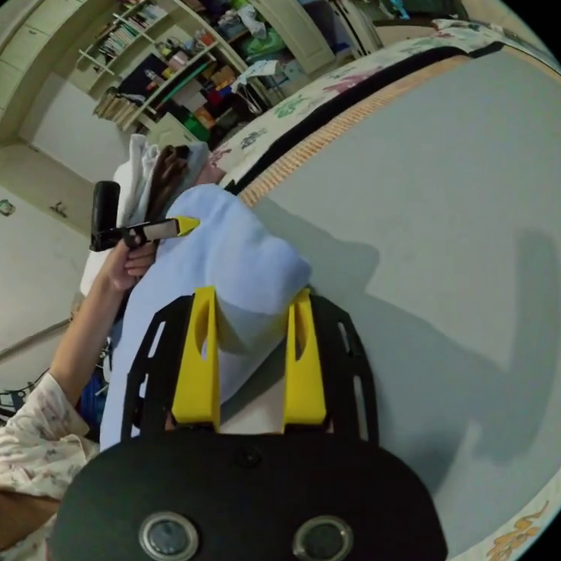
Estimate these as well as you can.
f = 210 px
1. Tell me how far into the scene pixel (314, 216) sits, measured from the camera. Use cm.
Looks like 35.9 cm.
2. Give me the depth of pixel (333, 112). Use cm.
About 49.3 cm.
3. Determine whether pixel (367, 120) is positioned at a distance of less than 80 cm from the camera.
yes
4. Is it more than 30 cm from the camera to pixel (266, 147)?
yes
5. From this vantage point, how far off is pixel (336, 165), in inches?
15.4 in from the camera.
